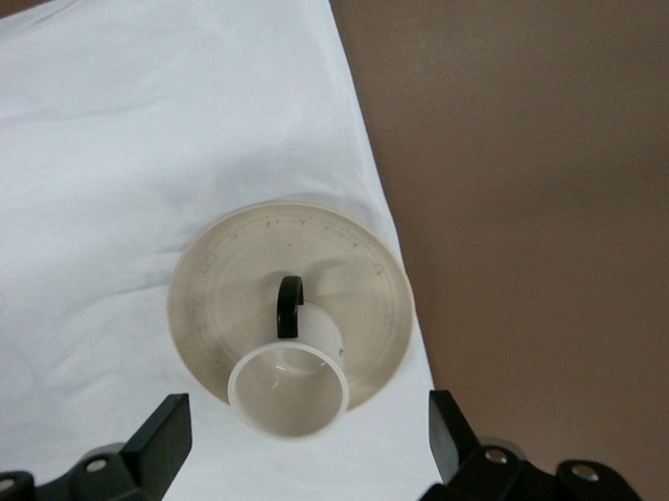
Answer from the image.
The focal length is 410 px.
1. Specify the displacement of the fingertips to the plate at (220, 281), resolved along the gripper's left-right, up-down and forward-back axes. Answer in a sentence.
The displacement from the fingertips to the plate at (220, 281) in the end-effector frame is 9.7 centimetres left, 0.7 centimetres up and 21.8 centimetres forward.
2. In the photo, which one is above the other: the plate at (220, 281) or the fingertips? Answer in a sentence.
The plate at (220, 281) appears above the fingertips in the photo.
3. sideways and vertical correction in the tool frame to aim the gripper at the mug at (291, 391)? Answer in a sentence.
To line the gripper up with the mug at (291, 391) in its own frame, it should move 3.1 centimetres left and 10.0 centimetres down.
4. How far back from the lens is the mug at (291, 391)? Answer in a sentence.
The mug at (291, 391) lies at roughly 38.8 centimetres from the camera.
